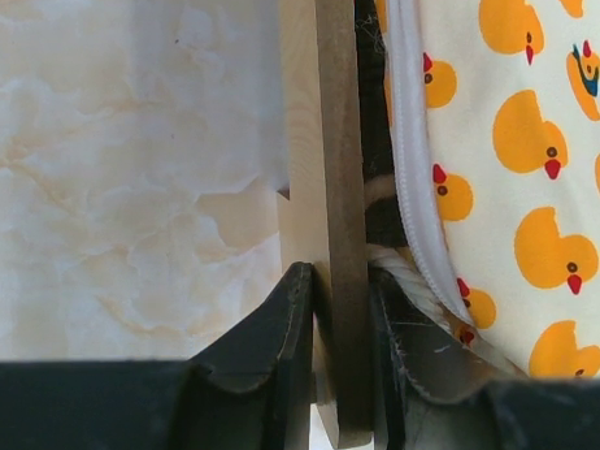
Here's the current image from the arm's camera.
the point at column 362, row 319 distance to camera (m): 0.118
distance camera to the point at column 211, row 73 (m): 0.212
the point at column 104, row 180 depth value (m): 0.211
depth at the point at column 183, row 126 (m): 0.213
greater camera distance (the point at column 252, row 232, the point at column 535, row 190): point at column 252, row 232
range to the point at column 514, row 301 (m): 0.136
